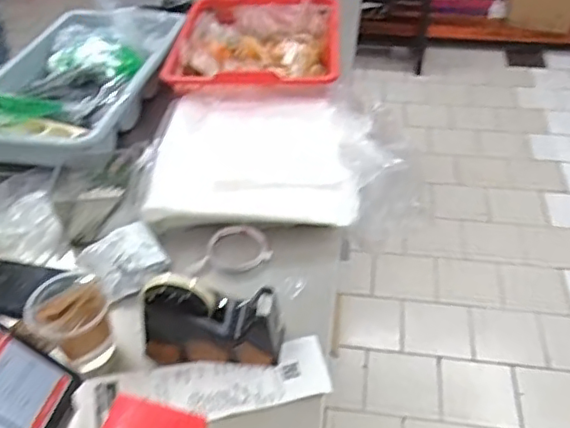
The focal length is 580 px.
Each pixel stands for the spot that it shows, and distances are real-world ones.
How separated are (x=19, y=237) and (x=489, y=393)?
1.335 meters

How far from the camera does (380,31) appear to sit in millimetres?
2822

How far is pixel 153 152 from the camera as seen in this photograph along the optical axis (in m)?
0.986

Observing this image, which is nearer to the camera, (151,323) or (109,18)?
(151,323)

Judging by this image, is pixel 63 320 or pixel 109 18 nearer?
pixel 63 320

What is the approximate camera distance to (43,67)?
1208mm

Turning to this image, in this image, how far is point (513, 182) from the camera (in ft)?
7.830

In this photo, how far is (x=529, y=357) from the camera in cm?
168.1

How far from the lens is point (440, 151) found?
2426mm

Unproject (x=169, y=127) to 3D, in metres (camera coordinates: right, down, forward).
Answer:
(-0.199, -0.149, 1.003)

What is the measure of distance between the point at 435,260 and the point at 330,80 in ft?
3.728

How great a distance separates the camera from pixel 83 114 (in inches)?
39.72

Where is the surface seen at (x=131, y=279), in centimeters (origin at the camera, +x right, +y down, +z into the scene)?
(-20.5, 8.7, 77.7)

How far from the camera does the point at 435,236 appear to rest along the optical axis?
2.033m

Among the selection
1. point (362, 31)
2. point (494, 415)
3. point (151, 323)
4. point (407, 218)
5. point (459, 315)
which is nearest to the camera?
point (151, 323)

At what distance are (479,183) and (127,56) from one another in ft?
5.609

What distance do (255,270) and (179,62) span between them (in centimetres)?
51.3

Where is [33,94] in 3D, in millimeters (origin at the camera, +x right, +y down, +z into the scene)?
(-466, -222, 1081)

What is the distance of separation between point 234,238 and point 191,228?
74 mm

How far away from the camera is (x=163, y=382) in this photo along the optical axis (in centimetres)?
66.9

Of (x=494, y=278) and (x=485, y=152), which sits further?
(x=485, y=152)

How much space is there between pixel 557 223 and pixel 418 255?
1.823 feet

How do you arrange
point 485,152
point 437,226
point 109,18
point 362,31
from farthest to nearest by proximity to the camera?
point 362,31
point 485,152
point 437,226
point 109,18
